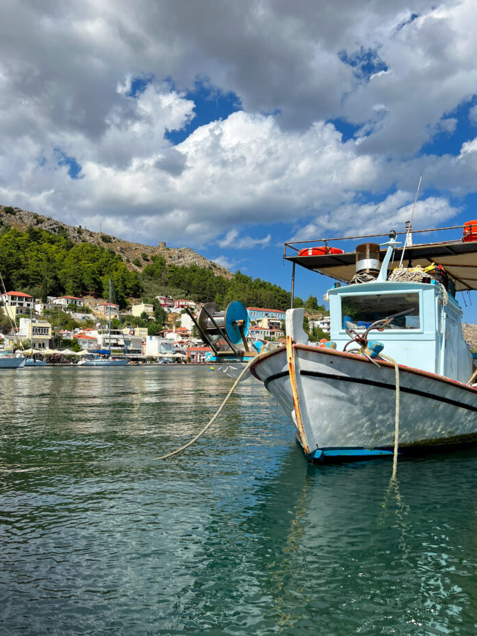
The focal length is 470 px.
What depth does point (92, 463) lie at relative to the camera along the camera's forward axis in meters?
9.71

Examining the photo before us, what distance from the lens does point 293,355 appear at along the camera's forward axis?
782 cm

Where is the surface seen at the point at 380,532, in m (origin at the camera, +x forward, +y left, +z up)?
(5.57, -1.73, -2.61)

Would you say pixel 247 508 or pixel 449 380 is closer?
pixel 247 508

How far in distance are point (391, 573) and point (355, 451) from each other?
13.9 feet

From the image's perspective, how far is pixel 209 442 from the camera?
12473 millimetres

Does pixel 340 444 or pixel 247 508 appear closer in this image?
pixel 247 508

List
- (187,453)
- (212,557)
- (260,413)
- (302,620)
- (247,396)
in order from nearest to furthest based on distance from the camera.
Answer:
(302,620) → (212,557) → (187,453) → (260,413) → (247,396)

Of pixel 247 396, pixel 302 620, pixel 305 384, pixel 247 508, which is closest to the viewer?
pixel 302 620

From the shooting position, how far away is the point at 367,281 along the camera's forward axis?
34.0 feet

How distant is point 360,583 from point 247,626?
49.6 inches

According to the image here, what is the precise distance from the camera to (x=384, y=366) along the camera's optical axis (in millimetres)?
7881

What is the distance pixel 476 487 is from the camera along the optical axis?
7551mm

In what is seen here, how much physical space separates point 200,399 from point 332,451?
18.0 metres

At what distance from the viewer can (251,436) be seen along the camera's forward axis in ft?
44.0

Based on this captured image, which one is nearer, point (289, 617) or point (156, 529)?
point (289, 617)

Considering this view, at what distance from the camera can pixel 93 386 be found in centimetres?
3796

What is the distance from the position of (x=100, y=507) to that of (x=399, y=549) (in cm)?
412

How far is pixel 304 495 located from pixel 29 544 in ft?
13.0

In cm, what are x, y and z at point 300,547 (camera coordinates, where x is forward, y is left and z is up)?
(521, -71, -261)

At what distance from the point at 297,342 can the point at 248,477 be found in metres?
2.73

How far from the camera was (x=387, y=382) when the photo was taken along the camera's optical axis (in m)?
8.05

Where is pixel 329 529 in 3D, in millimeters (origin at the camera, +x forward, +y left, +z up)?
(5738, -1136, -2652)
